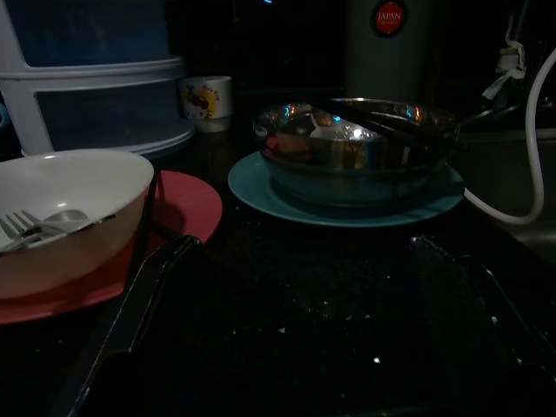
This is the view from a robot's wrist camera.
What distance separates the spot at [399, 131] from the camera?

Roughly 24.0 cm

If you measured from the camera, would the spot at [310, 155] or the spot at [232, 218] be closer?

The spot at [310, 155]

Work out which of the spot at [80, 166] and the spot at [156, 300] is closer to the camera.

The spot at [156, 300]

Range to the spot at [372, 249]?

Roughly 25.5 cm

I'd like the distance from the camera to the spot at [219, 78].

Roughly 59.5 cm

